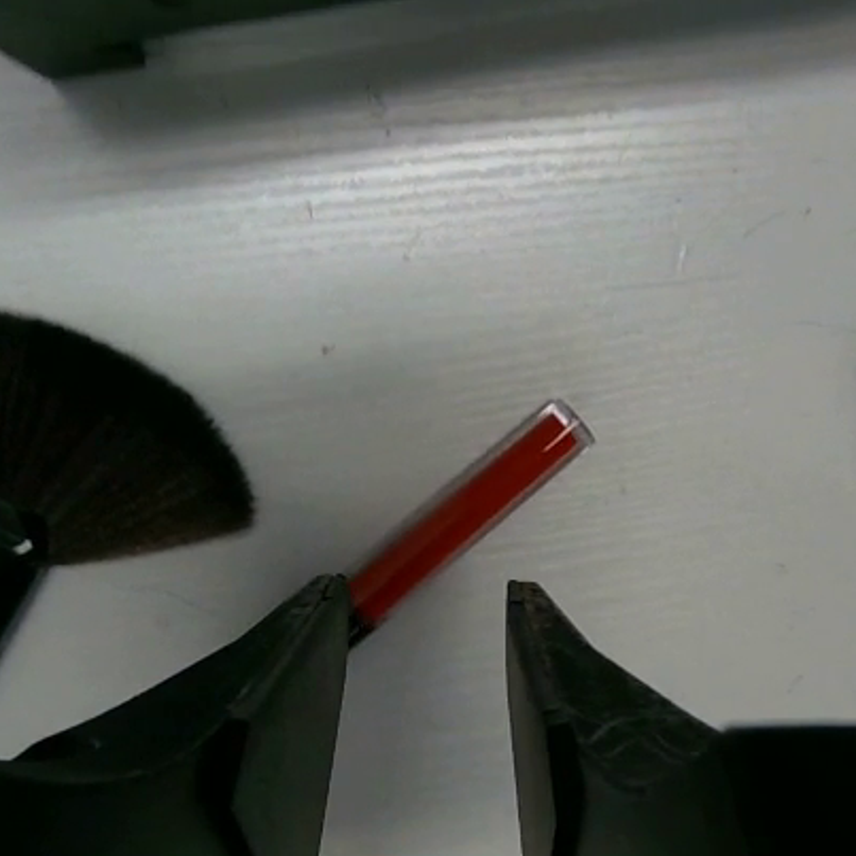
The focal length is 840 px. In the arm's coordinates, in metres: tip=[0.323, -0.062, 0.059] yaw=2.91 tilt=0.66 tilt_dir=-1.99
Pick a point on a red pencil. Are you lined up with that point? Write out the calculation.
Red pencil: at (470, 508)
Where the gripper would land if lowered vertically: (404, 533)
Error right in the picture ≈ 0.014 m
Error up in the picture ≈ 0.005 m
Picture right, in the arm's axes = (cos(yaw), sin(yaw)) = (cos(2.91), sin(2.91)) = (-0.973, 0.230)
Picture up, in the arm's axes = (-sin(yaw), cos(yaw)) = (-0.230, -0.973)
Move = error right × picture right + error up × picture up = 0.014 × (-0.973, 0.230) + 0.005 × (-0.230, -0.973) = (-0.015, -0.002) m
Goal = tip + move = (0.323, -0.062) + (-0.015, -0.002) = (0.308, -0.064) m
Distance to move = √((-0.015)² + (-0.002)²) = 0.015 m
Lined up (within 0.02 m)? 0.015 < 0.02, so yes
